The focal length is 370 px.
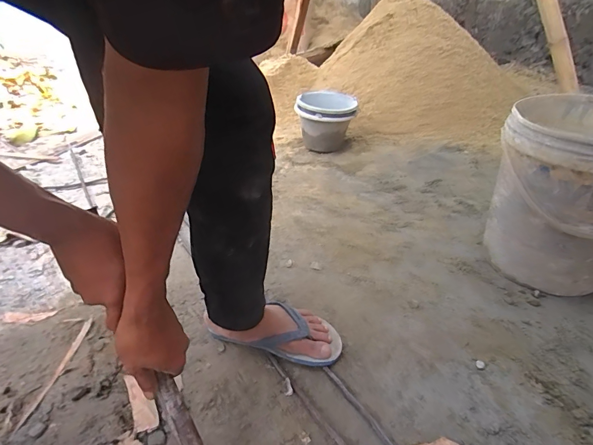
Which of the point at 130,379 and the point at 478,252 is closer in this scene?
the point at 130,379

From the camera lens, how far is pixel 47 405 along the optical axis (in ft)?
2.045

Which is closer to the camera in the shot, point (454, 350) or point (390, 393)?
point (390, 393)

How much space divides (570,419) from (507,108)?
136.6 centimetres

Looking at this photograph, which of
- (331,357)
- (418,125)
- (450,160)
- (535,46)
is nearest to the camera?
(331,357)

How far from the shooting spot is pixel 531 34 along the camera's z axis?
85.60 inches

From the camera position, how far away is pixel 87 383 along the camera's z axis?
65.4 centimetres

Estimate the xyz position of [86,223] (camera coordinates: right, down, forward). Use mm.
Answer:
(-217, 1, 377)

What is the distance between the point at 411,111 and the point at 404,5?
66.9 centimetres

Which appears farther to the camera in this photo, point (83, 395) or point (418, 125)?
point (418, 125)

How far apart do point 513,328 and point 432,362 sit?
0.209 meters

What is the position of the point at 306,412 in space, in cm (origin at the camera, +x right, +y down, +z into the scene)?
(1.6, 30.8, 59.1)

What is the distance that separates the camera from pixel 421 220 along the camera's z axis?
1.084 meters

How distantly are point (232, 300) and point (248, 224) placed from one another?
0.150 meters

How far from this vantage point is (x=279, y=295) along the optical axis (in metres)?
0.827

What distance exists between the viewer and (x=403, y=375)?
0.649 m

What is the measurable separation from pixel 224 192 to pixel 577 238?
2.271 ft

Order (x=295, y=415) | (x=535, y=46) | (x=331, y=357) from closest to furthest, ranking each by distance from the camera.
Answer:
(x=295, y=415) → (x=331, y=357) → (x=535, y=46)

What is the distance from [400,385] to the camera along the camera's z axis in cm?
63.4

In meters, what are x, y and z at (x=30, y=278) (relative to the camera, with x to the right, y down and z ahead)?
(-0.638, 0.134, 0.873)

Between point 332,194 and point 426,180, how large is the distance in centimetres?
34.9

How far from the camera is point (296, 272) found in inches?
35.01

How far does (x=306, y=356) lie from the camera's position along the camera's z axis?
65.7cm
